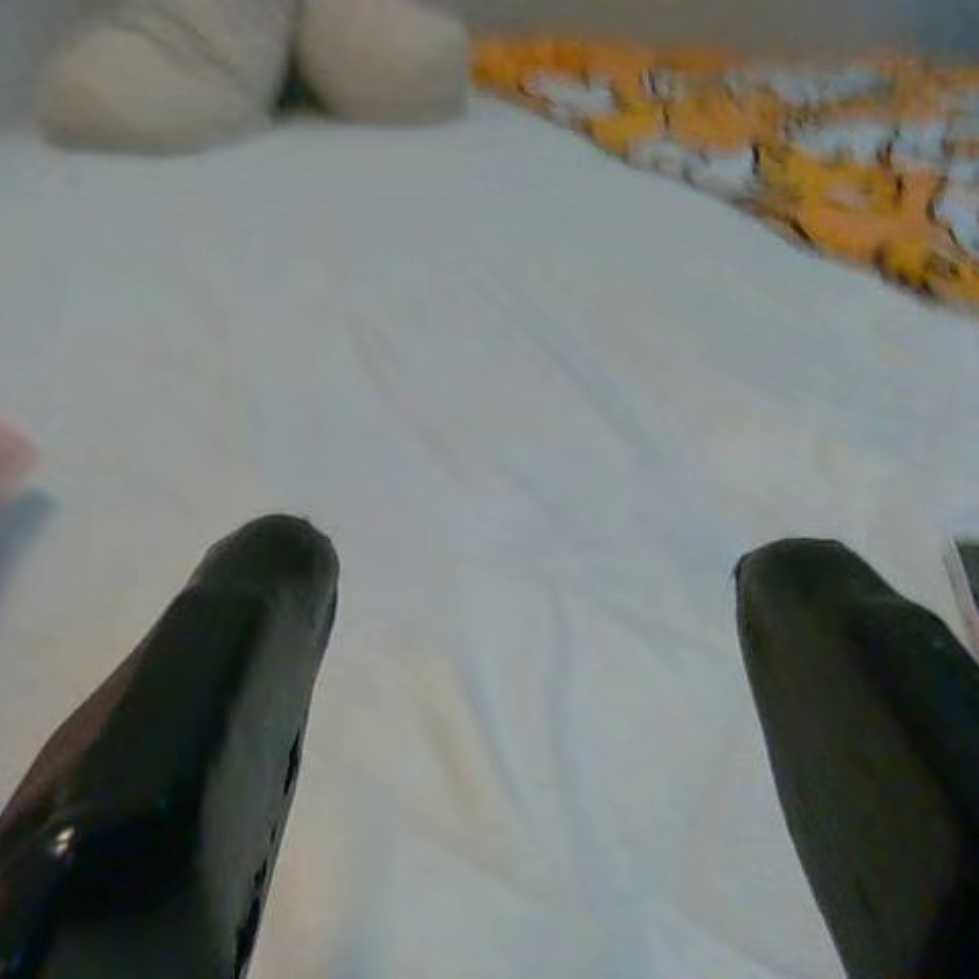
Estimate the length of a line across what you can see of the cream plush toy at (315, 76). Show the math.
Actual size ≈ 44.9 cm
Edges: (43, 76), (466, 76)
Size in pixels = 466 - 43 = 423 px
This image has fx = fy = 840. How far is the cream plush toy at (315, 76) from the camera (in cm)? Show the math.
Depth = focal length * actual size / size in pixels = 840 * 44.9 / 423 = 89.2 cm
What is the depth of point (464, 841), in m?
0.24
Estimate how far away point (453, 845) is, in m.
0.24
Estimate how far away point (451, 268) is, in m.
0.60
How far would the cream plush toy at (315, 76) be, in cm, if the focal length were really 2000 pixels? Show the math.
Depth = focal length * actual size / size in pixels = 2000 * 44.9 / 423 = 212.3 cm
